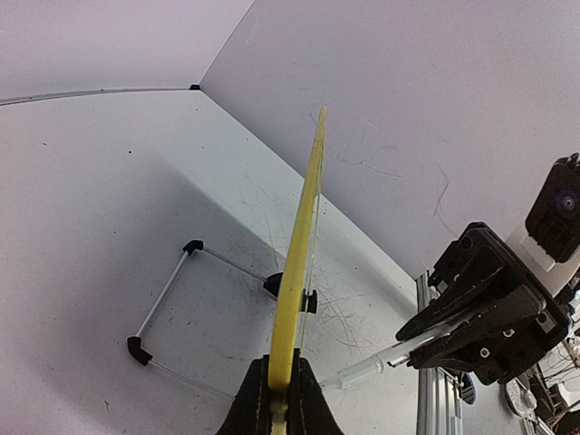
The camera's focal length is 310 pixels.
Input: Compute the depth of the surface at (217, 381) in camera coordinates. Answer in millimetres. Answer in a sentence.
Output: The depth of the surface at (217, 381) is 240 millimetres.
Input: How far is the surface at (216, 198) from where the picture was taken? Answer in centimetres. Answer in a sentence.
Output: The surface at (216, 198) has a depth from the camera of 43.5 centimetres.
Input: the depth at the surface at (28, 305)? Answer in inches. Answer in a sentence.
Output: The surface at (28, 305) has a depth from the camera of 6.9 inches.
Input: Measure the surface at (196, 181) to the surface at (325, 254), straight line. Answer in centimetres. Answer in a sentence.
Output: Measured in 3D, the distance from the surface at (196, 181) to the surface at (325, 254) is 24.1 centimetres.
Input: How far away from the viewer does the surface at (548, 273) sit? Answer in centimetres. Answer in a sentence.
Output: The z-distance from the camera to the surface at (548, 273) is 13.0 centimetres.
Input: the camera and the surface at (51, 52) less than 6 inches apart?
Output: No
